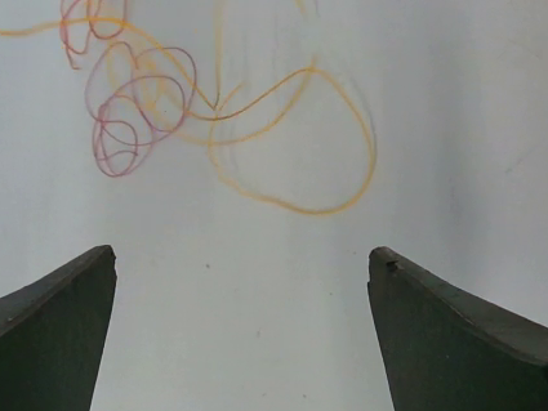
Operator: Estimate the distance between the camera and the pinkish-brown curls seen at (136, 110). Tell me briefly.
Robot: It's about 54.5 centimeters away.
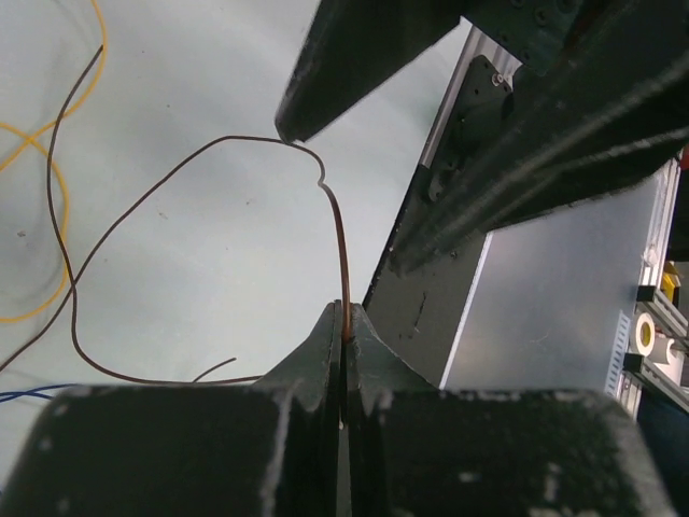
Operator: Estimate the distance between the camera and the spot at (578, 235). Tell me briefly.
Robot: It's about 60.4 centimeters away.
